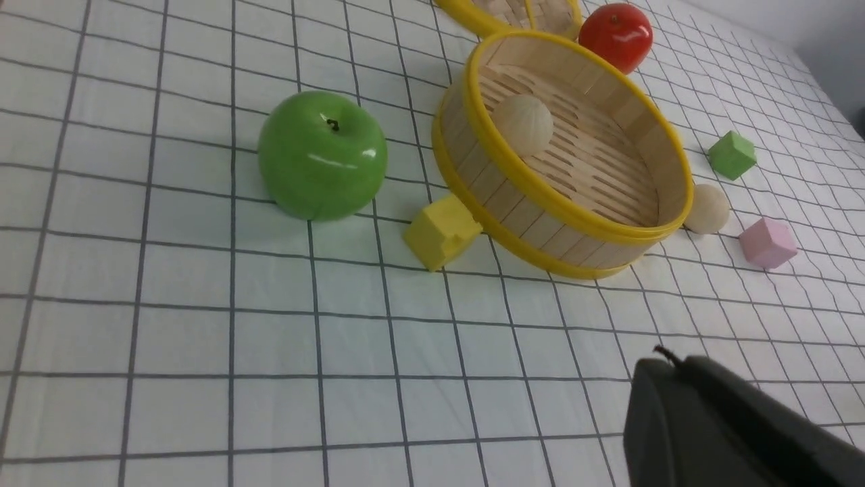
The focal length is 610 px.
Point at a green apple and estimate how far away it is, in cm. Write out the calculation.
Pixel: (322, 146)
Edges: (258, 155), (386, 155)
Apparent span = 386 - 258 = 128 px
Physical span ~ 7.8 cm
Depth = focal length * physical span / apparent span = 610 * 7.8 / 128 = 37.2 cm
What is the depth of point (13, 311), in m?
0.296
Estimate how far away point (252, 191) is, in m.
0.399
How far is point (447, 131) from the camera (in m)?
0.489
